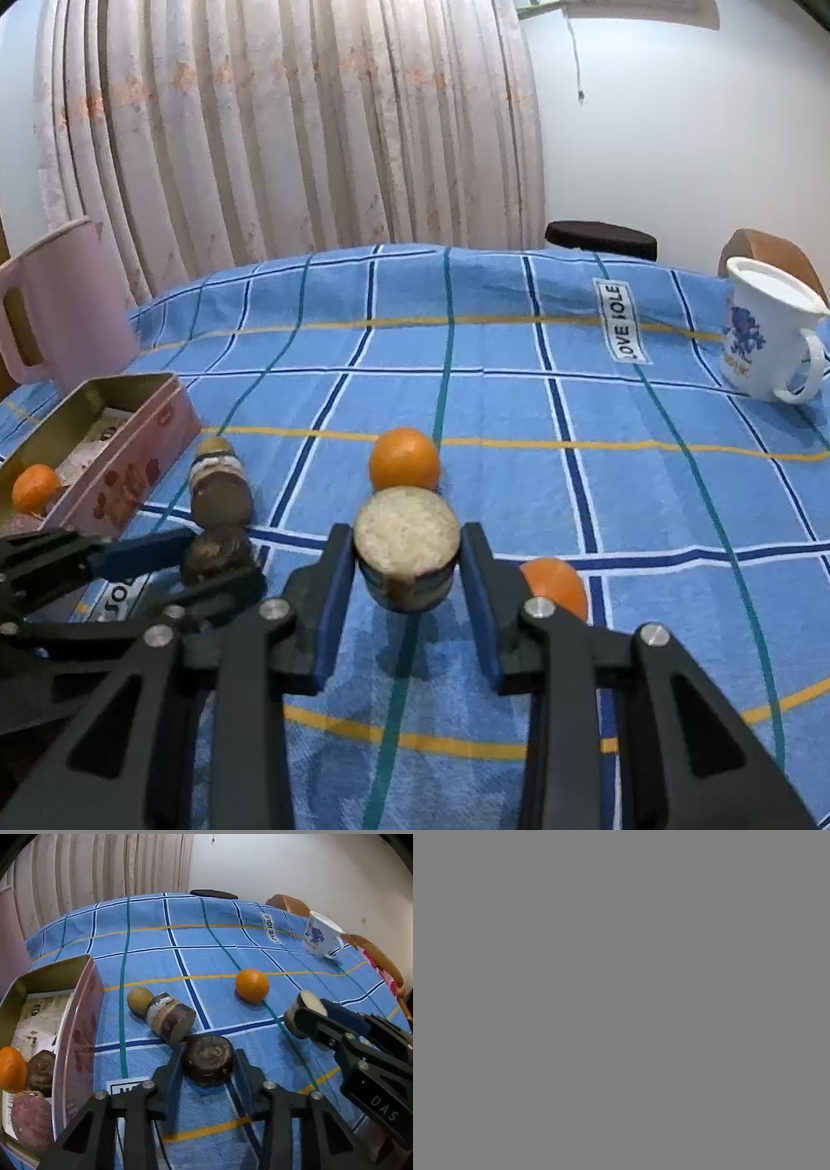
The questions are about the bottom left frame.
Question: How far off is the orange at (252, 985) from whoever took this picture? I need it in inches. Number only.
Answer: 6.5

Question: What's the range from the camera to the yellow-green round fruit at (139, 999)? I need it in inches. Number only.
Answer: 5.4

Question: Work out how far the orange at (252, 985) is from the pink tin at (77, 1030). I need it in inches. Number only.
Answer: 6.5

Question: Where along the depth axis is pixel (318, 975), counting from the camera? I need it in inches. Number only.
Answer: 9.9

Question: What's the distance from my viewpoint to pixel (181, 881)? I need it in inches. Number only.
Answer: 71.3

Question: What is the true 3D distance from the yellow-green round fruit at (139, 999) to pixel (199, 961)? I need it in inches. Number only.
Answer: 4.4

